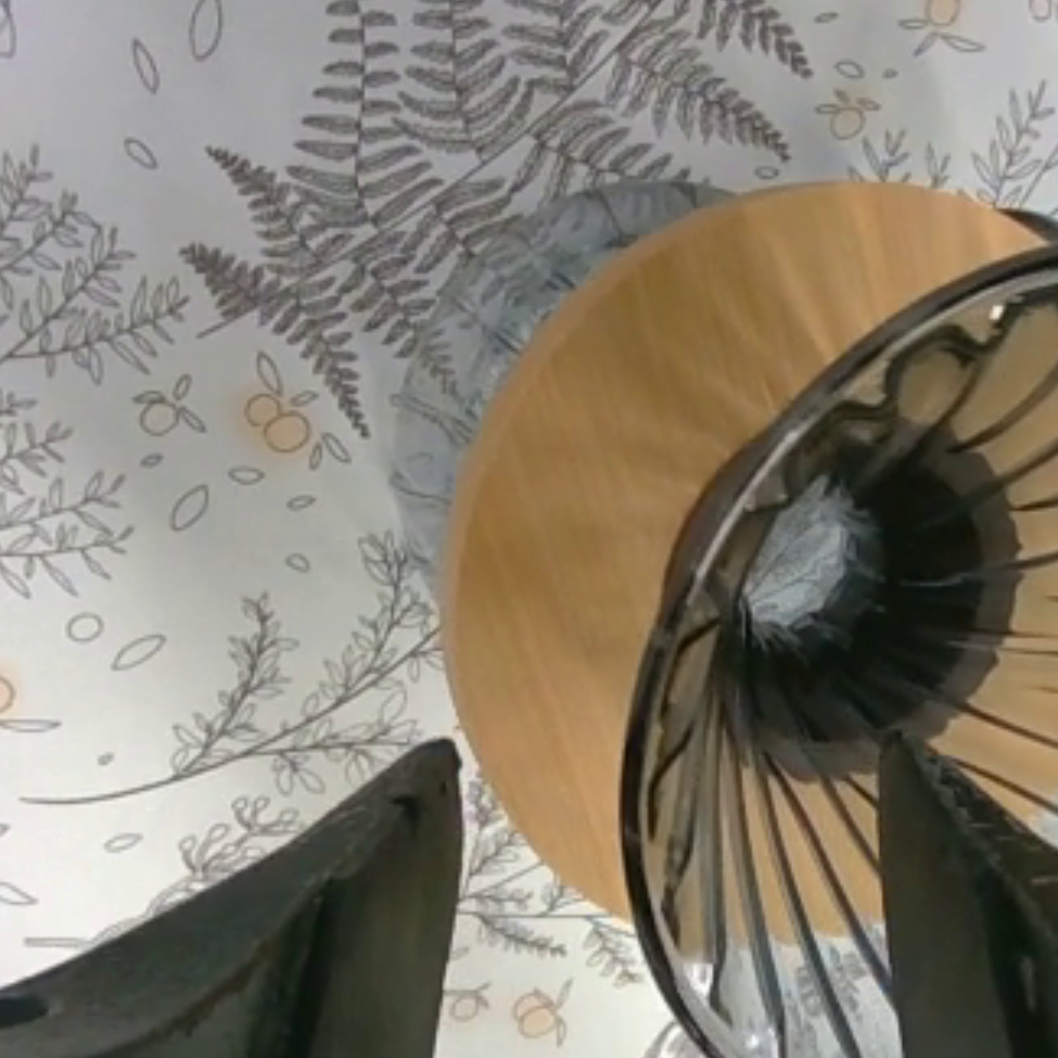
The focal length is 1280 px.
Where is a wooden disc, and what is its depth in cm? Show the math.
Location: (704, 330)
Edges: (488, 776), (848, 183)
Apparent size = √((848 - 488)² + (776 - 183)²) = 694 px
True size ≈ 9.6 cm
Distance from the camera = focal length · true size / apparent size = 1280 · 9.6 / 694 = 17.7 cm
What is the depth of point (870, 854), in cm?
19.7
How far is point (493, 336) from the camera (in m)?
0.269
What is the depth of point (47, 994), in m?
0.076
